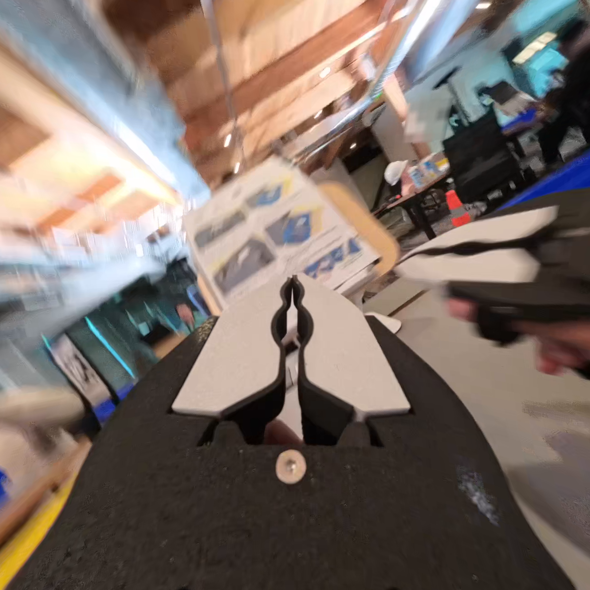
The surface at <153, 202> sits 484.0 cm from the camera.
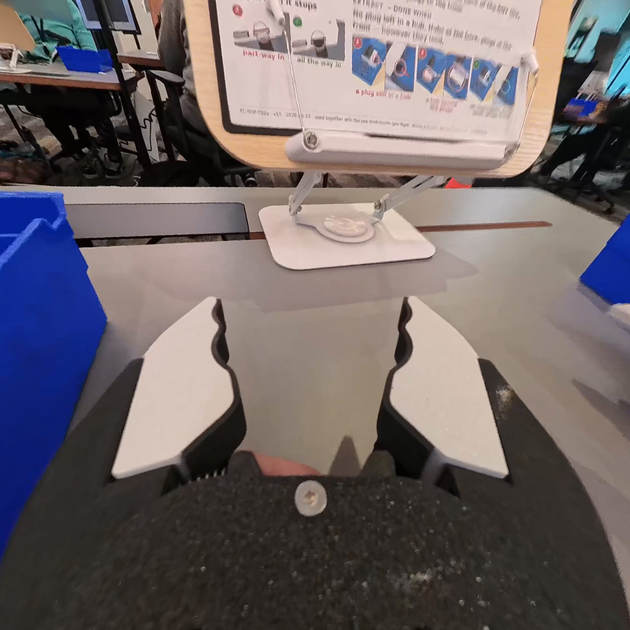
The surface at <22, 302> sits 12.7 cm from the camera.
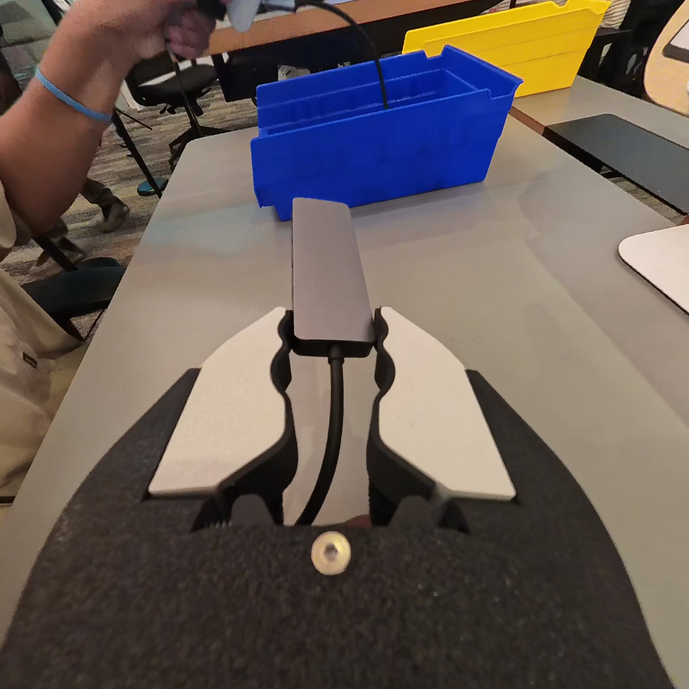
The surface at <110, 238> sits 195.1 cm from the camera.
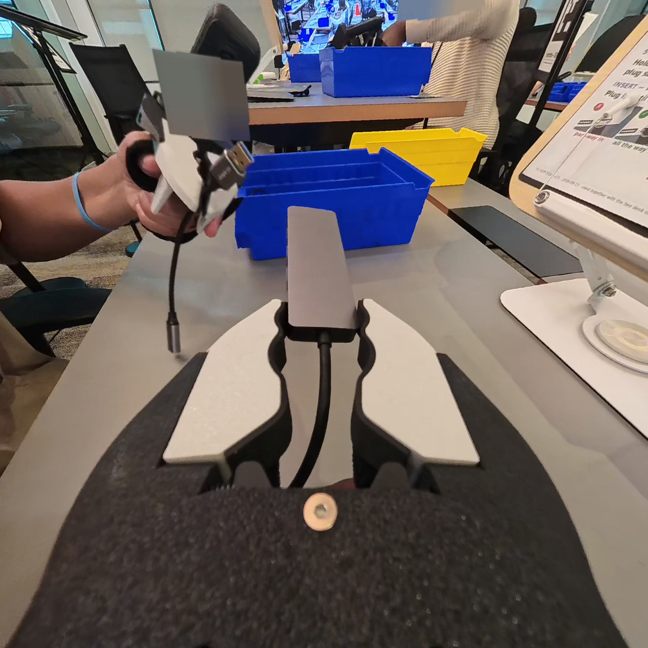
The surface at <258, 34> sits 353.2 cm from the camera.
